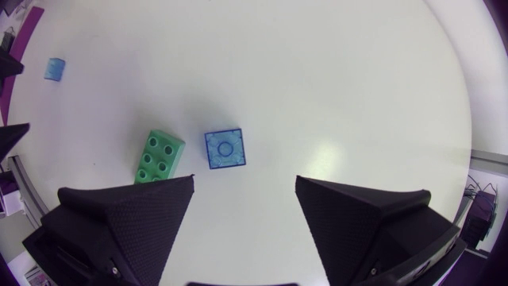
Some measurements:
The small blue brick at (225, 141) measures 0.029 meters across.
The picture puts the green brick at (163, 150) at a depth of 0.140 meters.
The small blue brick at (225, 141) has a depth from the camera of 0.147 meters.
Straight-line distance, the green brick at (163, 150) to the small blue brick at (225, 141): 0.054 meters.
